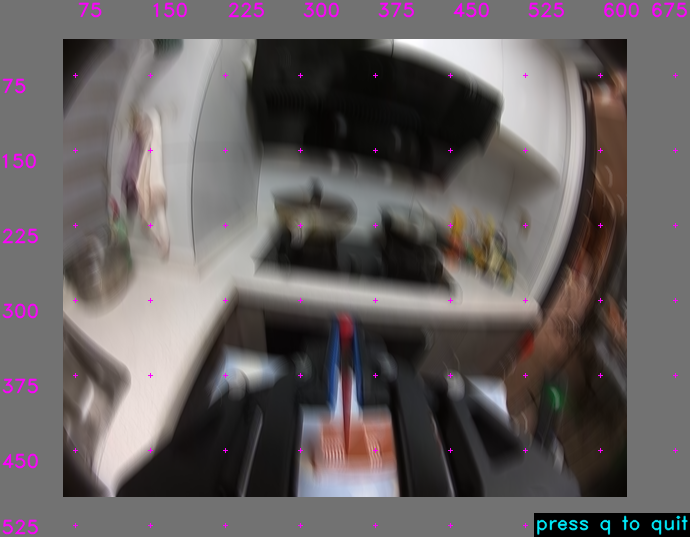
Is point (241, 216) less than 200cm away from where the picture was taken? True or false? True
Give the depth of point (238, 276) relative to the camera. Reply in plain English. It's roughly 58.9cm from the lens.
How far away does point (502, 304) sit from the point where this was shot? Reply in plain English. Roughly 74.8cm from the viewpoint.
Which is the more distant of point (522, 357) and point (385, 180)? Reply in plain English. That would be point (522, 357).
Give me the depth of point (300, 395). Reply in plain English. About 6.6cm.
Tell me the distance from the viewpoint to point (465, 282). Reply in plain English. Around 85.9cm.
